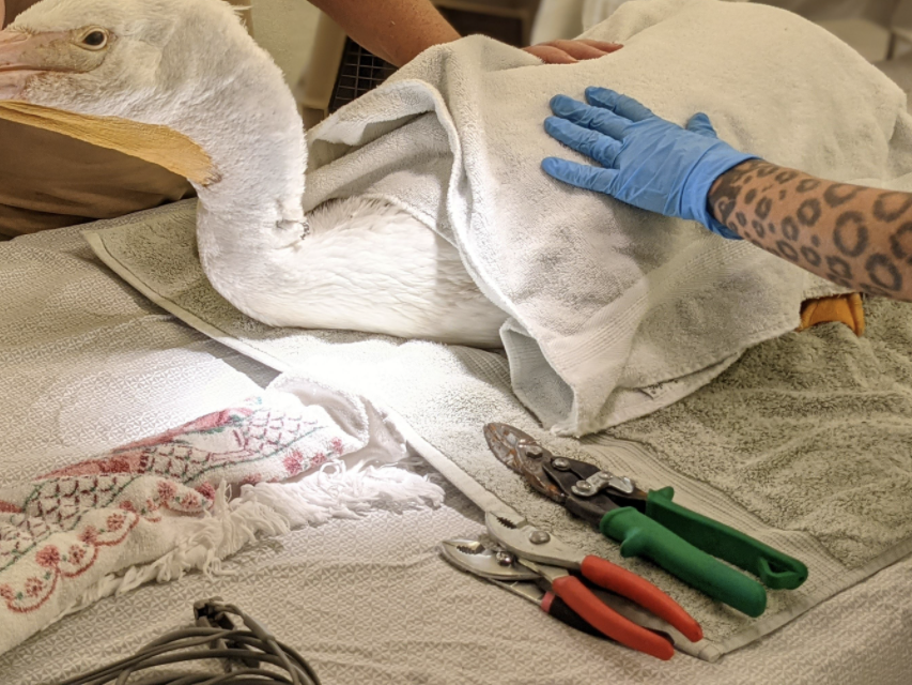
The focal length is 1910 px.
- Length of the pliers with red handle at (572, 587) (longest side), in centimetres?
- It comes to about 17.6 cm.
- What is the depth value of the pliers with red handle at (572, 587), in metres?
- Roughly 1.229 m from the viewpoint.
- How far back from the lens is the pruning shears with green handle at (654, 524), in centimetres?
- The depth is 126.6 cm.
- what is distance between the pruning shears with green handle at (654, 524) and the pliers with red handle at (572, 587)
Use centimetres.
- approx 7.8 cm
